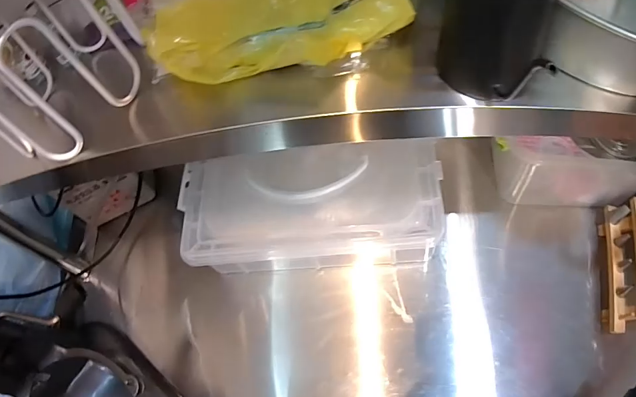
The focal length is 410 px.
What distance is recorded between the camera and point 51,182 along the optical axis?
56.7 cm

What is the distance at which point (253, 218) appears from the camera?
0.58m

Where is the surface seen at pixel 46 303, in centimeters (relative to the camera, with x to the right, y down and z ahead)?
(-49.3, 16.2, 60.0)

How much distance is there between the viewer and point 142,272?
0.91 metres

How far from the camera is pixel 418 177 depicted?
51.6 cm

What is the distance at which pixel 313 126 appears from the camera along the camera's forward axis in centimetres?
59.0

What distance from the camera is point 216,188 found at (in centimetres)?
60.4

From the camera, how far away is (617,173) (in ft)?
1.65

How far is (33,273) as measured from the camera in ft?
1.90

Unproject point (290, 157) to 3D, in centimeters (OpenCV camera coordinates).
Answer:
(-4.0, -6.0, 59.0)

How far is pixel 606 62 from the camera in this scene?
0.27 metres
